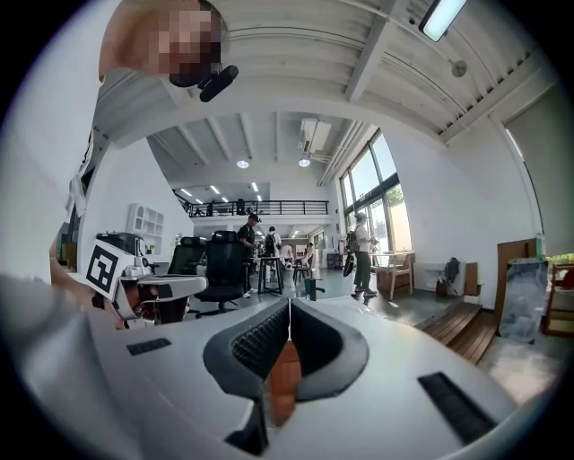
- greater camera distance (point (228, 111), point (178, 181)): point (178, 181)
- point (260, 159) range from camera (meters): 7.73
- closer to viewer point (258, 150) vs point (175, 296): point (175, 296)
